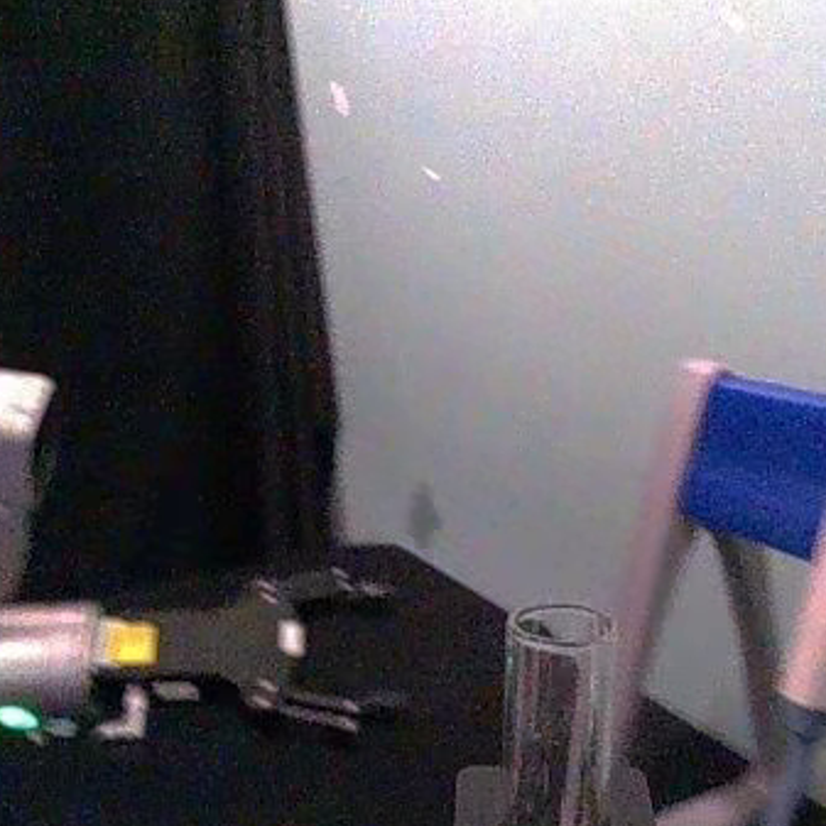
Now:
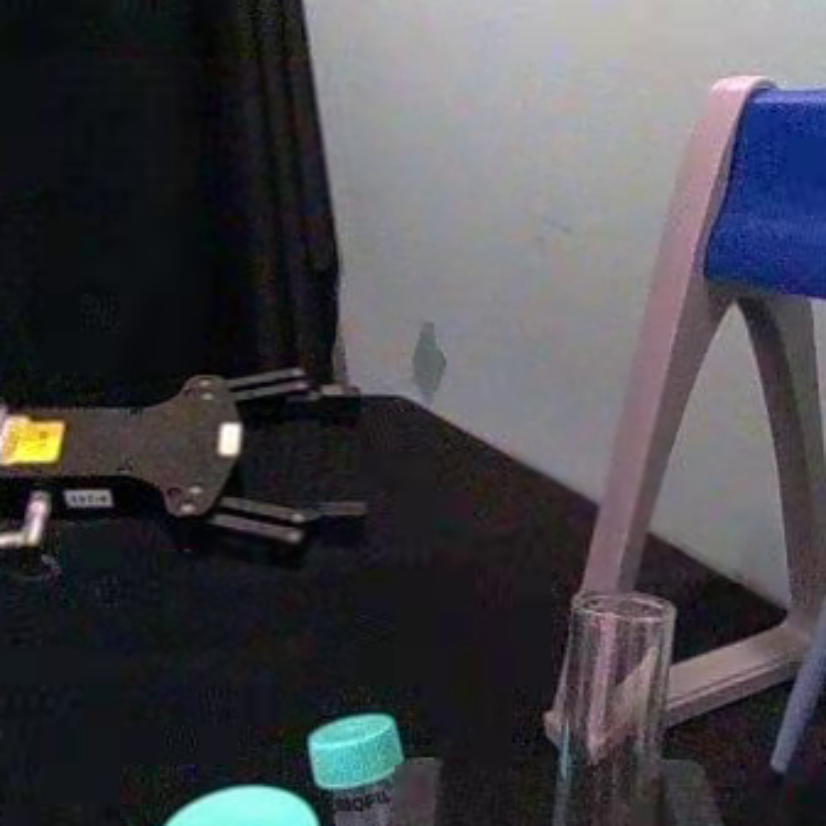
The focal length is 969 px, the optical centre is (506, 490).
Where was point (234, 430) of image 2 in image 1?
[291, 627]
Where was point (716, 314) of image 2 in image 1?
[691, 537]
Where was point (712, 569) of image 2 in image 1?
[692, 727]
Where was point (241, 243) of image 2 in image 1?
[251, 405]
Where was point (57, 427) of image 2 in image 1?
[151, 631]
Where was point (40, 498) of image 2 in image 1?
[136, 691]
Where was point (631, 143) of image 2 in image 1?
[611, 359]
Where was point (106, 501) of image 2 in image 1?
[192, 694]
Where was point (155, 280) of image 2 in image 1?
[173, 439]
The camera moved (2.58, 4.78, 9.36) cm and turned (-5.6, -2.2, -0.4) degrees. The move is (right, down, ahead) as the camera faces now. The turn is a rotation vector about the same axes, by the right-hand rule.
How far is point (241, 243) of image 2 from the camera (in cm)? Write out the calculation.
Match in image 1: (251, 405)
Lens distortion: small
Corrected for the turn = (251, 405) rotated by (5.6, 2.2, 0.4) degrees = (288, 308)
Shift in y = 308 - 243 = 65 px
Pixels from centre = 308 - 490 = -182 px
Depth = (focal length * move down - pixels from centre * move ahead) / shift = (969 * 4.78 - (-182) * 9.36) / 65 = (4631.82 - (-1703.52)) / 65 = 6335.34 / 65 = 97.5 cm
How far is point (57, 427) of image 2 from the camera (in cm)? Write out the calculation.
Match in image 1: (151, 631)
Lens distortion: small
Corrected for the turn = (151, 631) rotated by (5.6, 2.2, 0.4) degrees = (195, 532)
Shift in x = 195 - 57 = 138 px
Pixels from centre = 195 - 506 = -311 px
Depth = (focal length * move right - pixels from centre * move ahead) / shift = (969 * 2.58 - (-311) * 9.36) / 138 = (2500.02 - (-2910.96)) / 138 = 5410.98 / 138 = 39.2 cm
